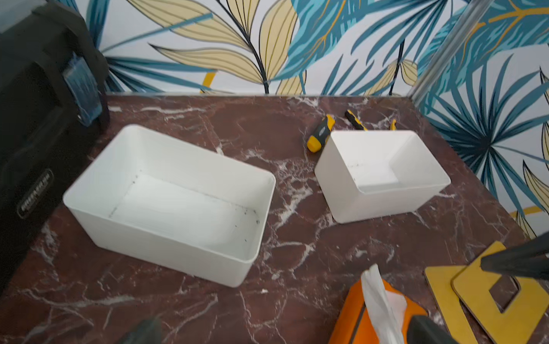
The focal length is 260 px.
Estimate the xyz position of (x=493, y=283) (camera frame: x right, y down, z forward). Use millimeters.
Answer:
(409, 195, 460)

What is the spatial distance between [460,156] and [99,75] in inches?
35.56

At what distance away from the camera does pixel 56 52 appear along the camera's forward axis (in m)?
0.309

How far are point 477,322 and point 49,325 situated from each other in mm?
602

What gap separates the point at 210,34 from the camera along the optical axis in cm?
52.6

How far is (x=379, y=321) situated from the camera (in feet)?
0.882

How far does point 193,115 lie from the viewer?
533 millimetres

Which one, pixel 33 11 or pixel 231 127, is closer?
pixel 33 11

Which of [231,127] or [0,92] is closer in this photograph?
[0,92]

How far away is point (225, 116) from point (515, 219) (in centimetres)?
77.7

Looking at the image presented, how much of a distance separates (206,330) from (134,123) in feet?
1.169

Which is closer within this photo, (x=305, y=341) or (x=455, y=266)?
(x=305, y=341)

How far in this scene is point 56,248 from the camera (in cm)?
33.0

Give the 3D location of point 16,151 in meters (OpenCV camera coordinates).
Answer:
(-0.261, -0.019, 0.271)

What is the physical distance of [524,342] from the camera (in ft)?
1.322

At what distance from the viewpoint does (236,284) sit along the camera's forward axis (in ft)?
1.113

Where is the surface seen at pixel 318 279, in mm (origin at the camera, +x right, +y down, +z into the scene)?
(68, 153, 388)

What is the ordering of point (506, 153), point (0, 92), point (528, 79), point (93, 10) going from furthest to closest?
point (506, 153)
point (528, 79)
point (93, 10)
point (0, 92)

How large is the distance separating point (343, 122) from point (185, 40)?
1.298ft

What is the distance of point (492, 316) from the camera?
416 millimetres

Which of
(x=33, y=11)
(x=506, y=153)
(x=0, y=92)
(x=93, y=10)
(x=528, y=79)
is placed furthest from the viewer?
(x=506, y=153)

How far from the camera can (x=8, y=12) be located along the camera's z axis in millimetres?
291

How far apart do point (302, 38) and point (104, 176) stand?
1.600 ft
